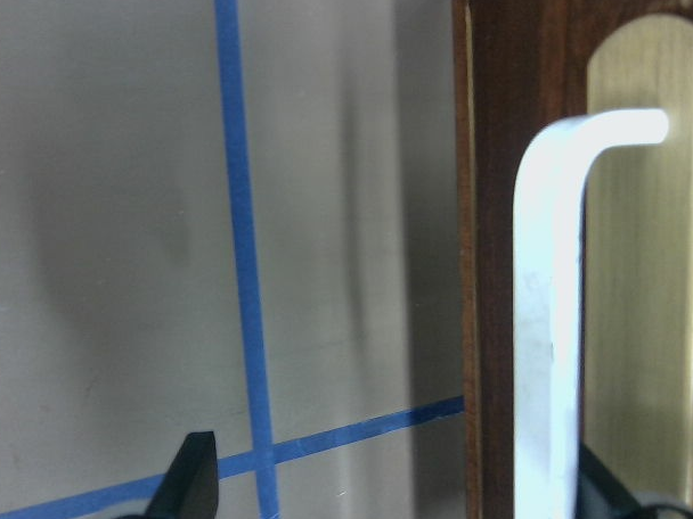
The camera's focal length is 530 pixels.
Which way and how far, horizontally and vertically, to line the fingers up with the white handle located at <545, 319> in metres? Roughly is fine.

right 0.04 / up 0.04

